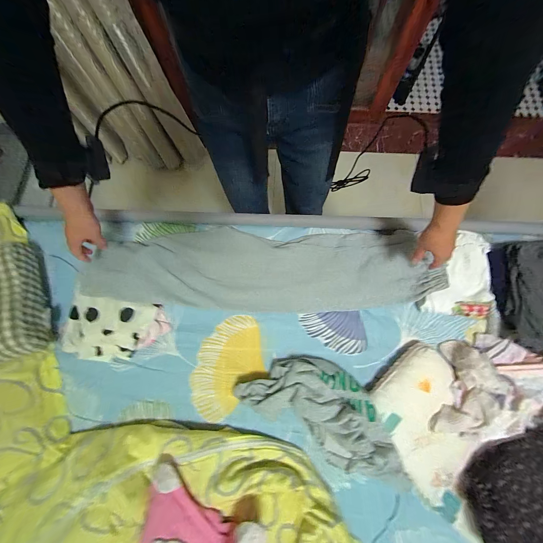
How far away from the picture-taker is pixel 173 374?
63.2cm

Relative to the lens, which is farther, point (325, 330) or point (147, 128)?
point (147, 128)

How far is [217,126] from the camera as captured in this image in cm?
47.9

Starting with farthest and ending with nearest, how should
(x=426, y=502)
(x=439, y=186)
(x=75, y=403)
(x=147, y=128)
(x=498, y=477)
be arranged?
1. (x=147, y=128)
2. (x=75, y=403)
3. (x=426, y=502)
4. (x=498, y=477)
5. (x=439, y=186)

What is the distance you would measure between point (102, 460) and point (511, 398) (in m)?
0.90

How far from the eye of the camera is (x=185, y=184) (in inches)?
50.89

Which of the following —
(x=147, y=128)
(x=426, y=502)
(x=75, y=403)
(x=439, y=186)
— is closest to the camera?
(x=439, y=186)

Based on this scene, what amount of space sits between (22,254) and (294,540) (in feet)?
3.00

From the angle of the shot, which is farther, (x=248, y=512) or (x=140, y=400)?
(x=140, y=400)

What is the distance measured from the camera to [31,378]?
1.931ft

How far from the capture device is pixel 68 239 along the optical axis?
0.46m

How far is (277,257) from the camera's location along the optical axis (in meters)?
0.64

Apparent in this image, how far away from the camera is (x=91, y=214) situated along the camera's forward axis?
45.3 centimetres

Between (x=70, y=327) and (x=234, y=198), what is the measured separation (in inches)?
20.37

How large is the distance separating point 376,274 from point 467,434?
15.71 inches

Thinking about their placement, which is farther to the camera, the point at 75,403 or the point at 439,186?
the point at 75,403

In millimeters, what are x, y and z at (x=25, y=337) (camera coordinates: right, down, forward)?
(-551, 149, 526)

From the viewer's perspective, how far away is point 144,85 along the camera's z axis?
863 millimetres

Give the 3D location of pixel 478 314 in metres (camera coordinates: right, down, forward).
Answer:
(0.493, 0.102, 0.561)

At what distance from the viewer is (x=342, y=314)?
631 millimetres

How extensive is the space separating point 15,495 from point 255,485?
503 millimetres

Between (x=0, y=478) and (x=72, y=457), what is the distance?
0.18 m

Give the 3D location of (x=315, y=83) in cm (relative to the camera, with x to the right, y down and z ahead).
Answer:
(7.1, -30.4, 37.9)
